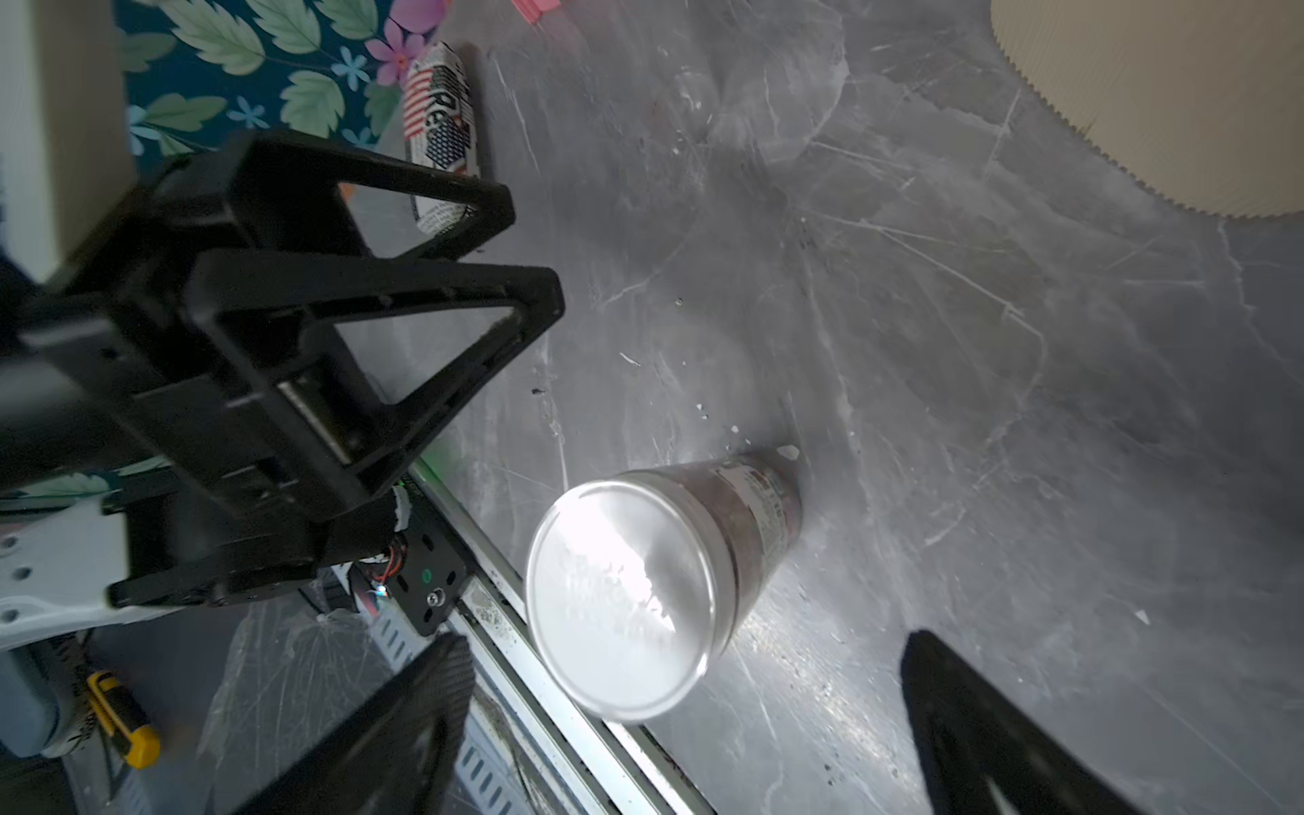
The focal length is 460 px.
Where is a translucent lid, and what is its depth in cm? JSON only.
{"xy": [627, 595], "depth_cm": 12.8}
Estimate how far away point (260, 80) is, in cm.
41.9
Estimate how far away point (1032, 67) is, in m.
0.243
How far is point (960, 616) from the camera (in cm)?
23.9
